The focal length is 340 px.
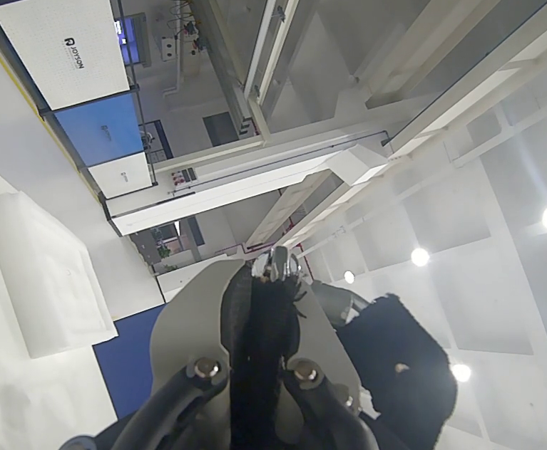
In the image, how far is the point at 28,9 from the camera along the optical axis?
2939 millimetres

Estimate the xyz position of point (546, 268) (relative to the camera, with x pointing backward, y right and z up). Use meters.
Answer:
(-3.831, 2.965, -0.459)

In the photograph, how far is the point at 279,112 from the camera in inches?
257.97

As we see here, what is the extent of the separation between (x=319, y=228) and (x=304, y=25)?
3.657 m

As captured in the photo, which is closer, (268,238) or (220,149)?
(220,149)

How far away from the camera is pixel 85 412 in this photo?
42.5 cm

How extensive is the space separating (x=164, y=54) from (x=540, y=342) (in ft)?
23.498

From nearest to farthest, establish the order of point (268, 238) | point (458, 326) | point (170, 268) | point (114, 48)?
point (114, 48), point (458, 326), point (170, 268), point (268, 238)

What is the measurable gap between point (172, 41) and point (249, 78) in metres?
1.779

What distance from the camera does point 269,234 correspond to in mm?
8086

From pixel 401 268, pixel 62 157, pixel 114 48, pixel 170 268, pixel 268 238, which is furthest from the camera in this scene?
pixel 268 238

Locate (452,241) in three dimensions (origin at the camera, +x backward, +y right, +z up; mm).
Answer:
(-4845, 2421, -234)

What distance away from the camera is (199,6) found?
5.760m

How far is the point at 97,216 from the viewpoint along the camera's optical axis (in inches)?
191.25

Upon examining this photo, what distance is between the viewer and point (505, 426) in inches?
169.46

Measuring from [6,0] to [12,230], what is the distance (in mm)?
3593

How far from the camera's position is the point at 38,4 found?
2.949 m

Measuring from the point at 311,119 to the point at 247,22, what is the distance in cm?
183.1

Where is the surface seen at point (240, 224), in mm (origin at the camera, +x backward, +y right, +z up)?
(-7576, -719, 5)

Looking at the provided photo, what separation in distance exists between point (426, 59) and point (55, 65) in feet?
13.776

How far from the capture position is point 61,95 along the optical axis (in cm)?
365.9

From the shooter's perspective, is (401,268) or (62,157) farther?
(401,268)

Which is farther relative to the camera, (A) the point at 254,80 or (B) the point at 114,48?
(A) the point at 254,80
